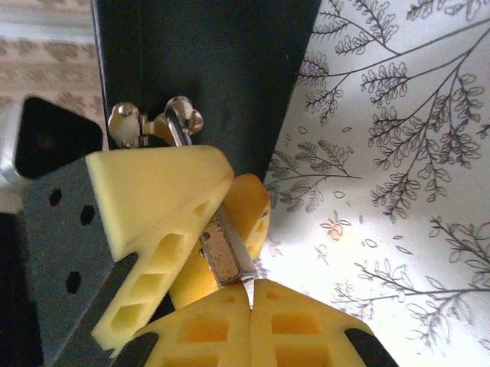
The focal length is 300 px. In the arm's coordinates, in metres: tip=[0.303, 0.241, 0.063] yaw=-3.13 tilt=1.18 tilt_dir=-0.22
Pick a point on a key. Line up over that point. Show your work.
Key: pixel (249, 289)
Where the gripper would land: (251, 297)
Error right in the picture ≈ 0.008 m
Error up in the picture ≈ 0.008 m
Picture right, in the arm's axes = (cos(yaw), sin(yaw)) = (cos(-3.13), sin(-3.13)) = (-1.000, -0.012)
Picture up, in the arm's axes = (-sin(yaw), cos(yaw)) = (0.012, -1.000)
Move = error right × picture right + error up × picture up = 0.008 × (-1.000, -0.012) + 0.008 × (0.012, -1.000) = (-0.008, -0.008) m
Goal = tip + move = (0.303, 0.241) + (-0.008, -0.008) = (0.295, 0.233) m
Length of the move = √((-0.008)² + (-0.008)²) = 0.011 m
Lined up before moving (within 0.02 m)? 0.011 < 0.02, so yes
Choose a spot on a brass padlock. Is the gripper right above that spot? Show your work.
Brass padlock: pixel (224, 252)
Where the gripper would land: (251, 297)
Error right in the picture ≈ -0.003 m
Error up in the picture ≈ 0.015 m
Picture right, in the arm's axes = (cos(yaw), sin(yaw)) = (cos(-3.13), sin(-3.13)) = (-1.000, -0.012)
Picture up, in the arm's axes = (-sin(yaw), cos(yaw)) = (0.012, -1.000)
Move = error right × picture right + error up × picture up = -0.003 × (-1.000, -0.012) + 0.015 × (0.012, -1.000) = (0.003, -0.015) m
Goal = tip + move = (0.303, 0.241) + (0.003, -0.015) = (0.306, 0.226) m
Length of the move = √(0.003² + (-0.015)²) = 0.015 m
Lined up (within 0.02 m)? 0.015 < 0.02, so yes
